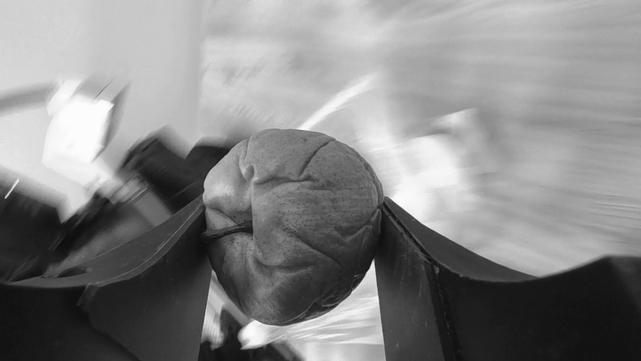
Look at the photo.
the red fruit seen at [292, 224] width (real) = 5.4 cm
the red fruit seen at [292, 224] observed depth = 10.6 cm
